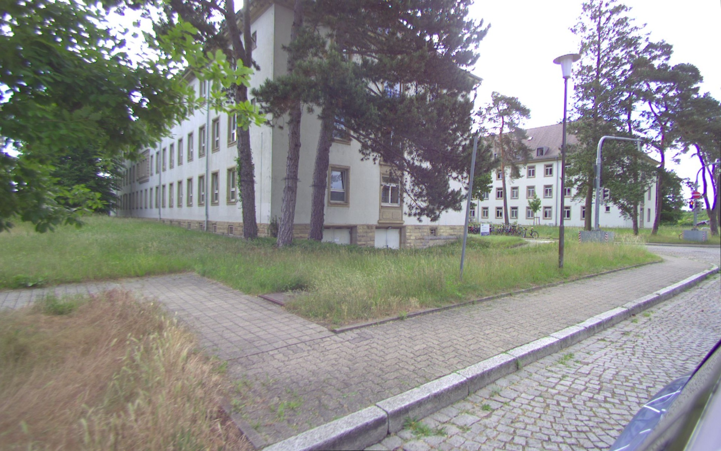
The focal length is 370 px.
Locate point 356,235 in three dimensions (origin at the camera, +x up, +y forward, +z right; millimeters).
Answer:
(-832, 21890, 53)

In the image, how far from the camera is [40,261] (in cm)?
759

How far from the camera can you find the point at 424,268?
22.6 ft

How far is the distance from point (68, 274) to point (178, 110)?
6.37m

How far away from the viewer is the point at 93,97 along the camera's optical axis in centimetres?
313

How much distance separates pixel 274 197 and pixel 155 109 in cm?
1522

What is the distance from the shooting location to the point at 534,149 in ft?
182

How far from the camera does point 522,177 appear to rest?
218ft

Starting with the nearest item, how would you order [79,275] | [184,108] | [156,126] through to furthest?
[184,108]
[156,126]
[79,275]

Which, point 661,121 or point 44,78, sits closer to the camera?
point 44,78

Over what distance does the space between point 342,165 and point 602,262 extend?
44.0ft

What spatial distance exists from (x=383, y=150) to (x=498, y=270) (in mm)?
11620

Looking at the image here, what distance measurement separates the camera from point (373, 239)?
22.7m

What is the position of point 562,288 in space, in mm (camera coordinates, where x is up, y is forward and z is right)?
(-1356, 7828, 4340)

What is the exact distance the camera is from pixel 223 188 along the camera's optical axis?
23365 mm

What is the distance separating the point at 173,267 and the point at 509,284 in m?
7.57

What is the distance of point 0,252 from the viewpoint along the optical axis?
863cm

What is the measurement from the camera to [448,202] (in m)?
15.1

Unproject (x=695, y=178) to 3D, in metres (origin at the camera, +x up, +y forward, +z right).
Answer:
(3.76, 34.35, 31.32)

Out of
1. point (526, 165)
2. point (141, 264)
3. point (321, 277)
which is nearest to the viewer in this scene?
point (321, 277)

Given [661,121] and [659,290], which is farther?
[661,121]

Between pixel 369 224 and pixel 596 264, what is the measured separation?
42.5 ft
